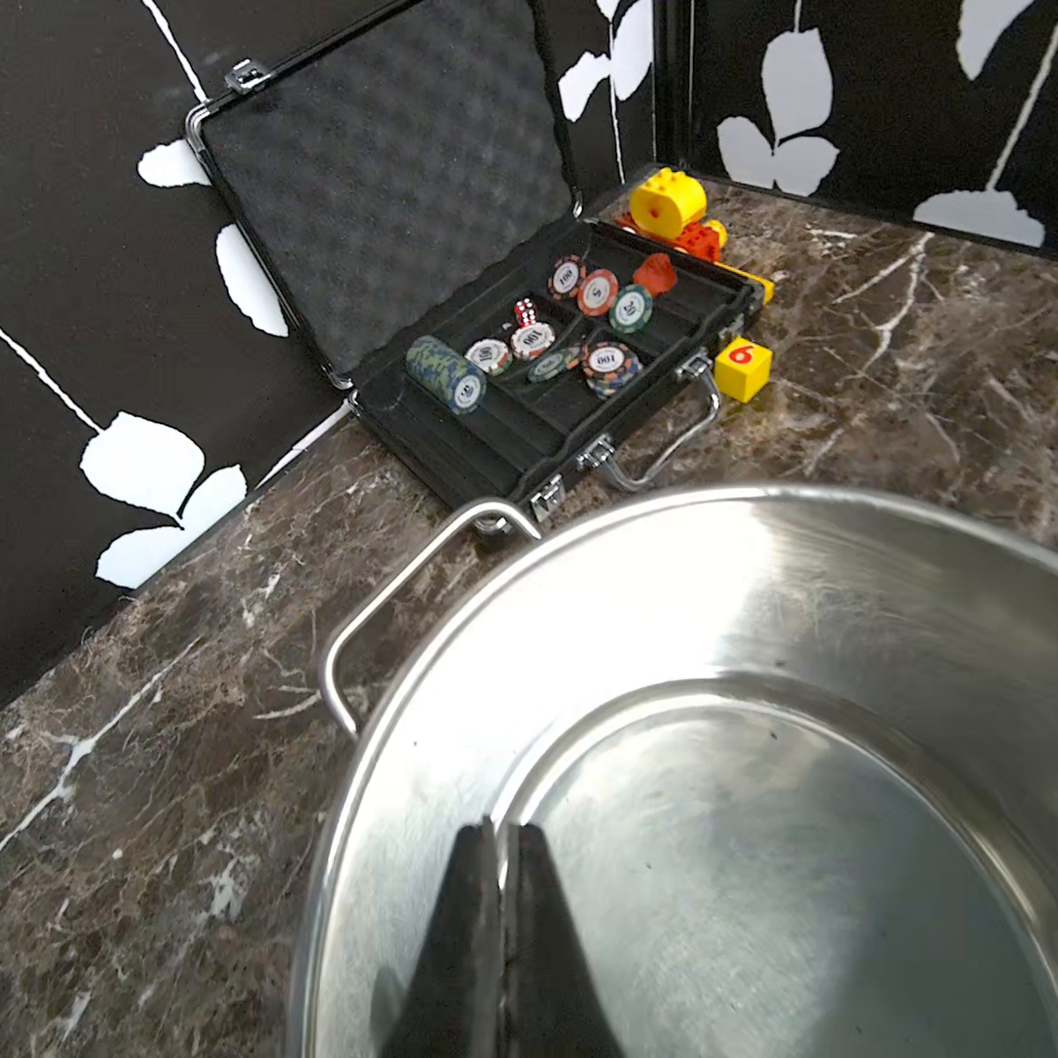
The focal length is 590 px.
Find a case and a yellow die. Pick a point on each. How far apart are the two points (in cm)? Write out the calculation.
Case: at (385, 156), depth ≈ 45.2 cm
Yellow die: at (743, 361), depth ≈ 43.0 cm
Offset across the image ≈ 30.5 cm
Depth offset = 45.2 - 43.0 = 2.2 cm
Total distance = sqrt(offset across the image^2 + depth offset^2) = sqrt(30.5^2 + 2.2^2) = 30.6 cm
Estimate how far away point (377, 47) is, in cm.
42.2
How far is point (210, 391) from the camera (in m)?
0.478
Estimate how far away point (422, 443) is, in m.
0.475
